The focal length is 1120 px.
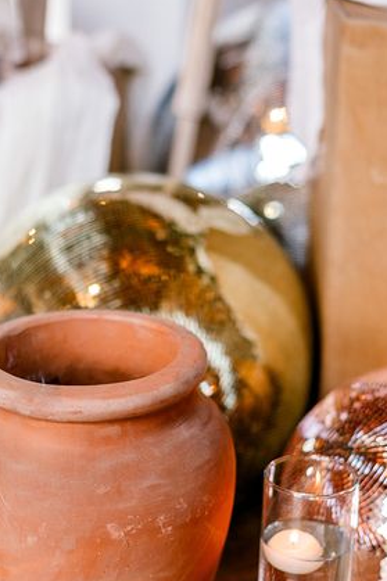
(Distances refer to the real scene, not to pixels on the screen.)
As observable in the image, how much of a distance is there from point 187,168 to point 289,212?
0.37 meters

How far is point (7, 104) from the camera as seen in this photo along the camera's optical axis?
1.88 metres

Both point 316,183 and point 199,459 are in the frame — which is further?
point 316,183

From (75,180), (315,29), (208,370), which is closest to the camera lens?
(208,370)

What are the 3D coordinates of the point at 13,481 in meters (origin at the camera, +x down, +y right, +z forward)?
(0.14, -0.13, 0.81)

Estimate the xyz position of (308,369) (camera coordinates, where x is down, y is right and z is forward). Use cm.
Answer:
(9, 13, 126)

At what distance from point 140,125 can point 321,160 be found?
164 centimetres

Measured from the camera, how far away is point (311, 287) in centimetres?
139

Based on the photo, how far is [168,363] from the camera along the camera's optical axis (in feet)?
3.03

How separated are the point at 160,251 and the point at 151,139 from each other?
147cm

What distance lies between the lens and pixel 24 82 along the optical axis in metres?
1.95

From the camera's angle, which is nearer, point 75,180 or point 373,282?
point 373,282

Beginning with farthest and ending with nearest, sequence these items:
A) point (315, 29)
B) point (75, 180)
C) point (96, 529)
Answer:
point (75, 180) > point (315, 29) > point (96, 529)

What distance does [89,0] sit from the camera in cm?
307

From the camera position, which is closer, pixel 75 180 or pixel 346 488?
pixel 346 488

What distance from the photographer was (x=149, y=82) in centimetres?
300

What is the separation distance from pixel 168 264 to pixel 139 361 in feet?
0.73

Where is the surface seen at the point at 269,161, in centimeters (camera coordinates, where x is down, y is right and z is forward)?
(-19, 11, 168)

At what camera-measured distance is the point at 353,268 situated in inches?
47.8

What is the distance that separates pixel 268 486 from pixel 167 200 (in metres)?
0.44

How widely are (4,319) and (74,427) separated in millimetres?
364

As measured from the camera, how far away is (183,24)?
9.47ft

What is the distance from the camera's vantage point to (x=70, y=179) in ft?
6.55
